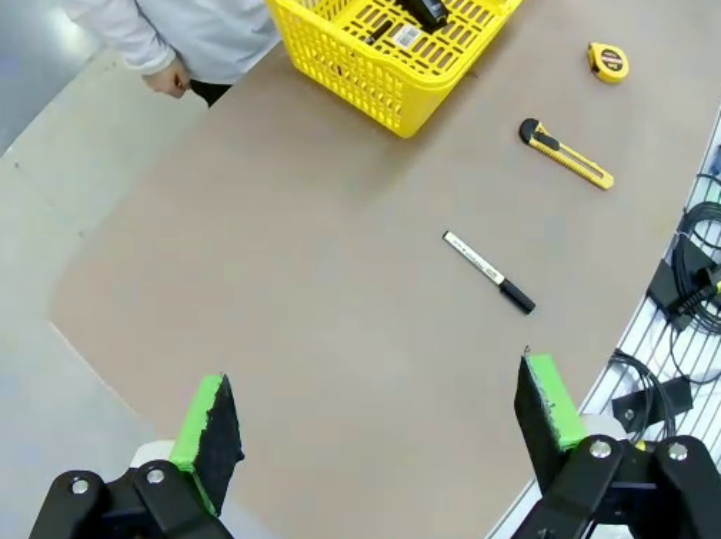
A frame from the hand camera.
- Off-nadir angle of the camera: 13 deg
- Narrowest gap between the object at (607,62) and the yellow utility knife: 136 mm
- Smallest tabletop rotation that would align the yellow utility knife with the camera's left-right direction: 37 deg
